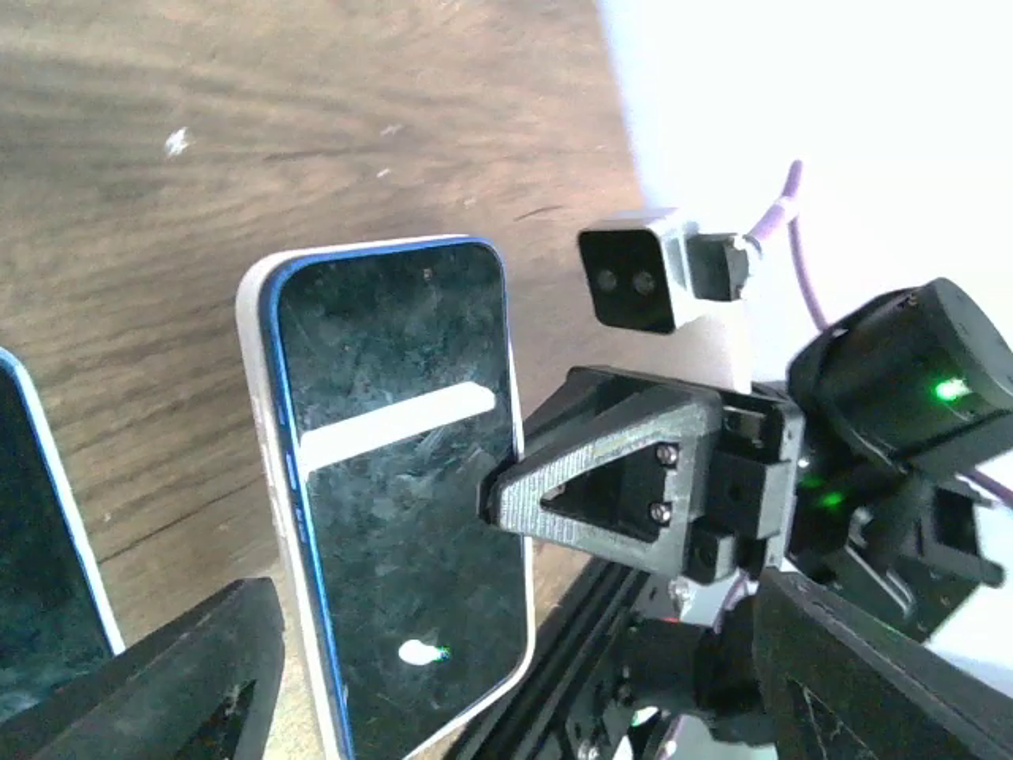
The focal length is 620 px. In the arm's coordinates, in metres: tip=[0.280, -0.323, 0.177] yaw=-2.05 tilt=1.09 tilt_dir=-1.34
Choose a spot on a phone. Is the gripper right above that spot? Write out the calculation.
Phone: pixel (377, 357)
Spot straight below the gripper: (86, 560)
Error right in the image ~ 0.023 m
Error up in the image ~ 0.053 m
Image right, in the arm's axes = (cos(yaw), sin(yaw)) = (cos(-2.05), sin(-2.05)) = (-0.461, -0.887)
Image up, in the arm's axes = (-sin(yaw), cos(yaw)) = (0.887, -0.461)
Move = error right * image right + error up * image up = 0.023 * (-0.461, -0.887) + 0.053 * (0.887, -0.461) = (0.036, -0.045) m
Goal = tip + move = (0.280, -0.323) + (0.036, -0.045) = (0.316, -0.368) m
Distance to move = sqrt(0.036**2 + (-0.045)**2) = 0.058 m
Lined up (within 0.02 m)? 0.058 >= 0.02, so no
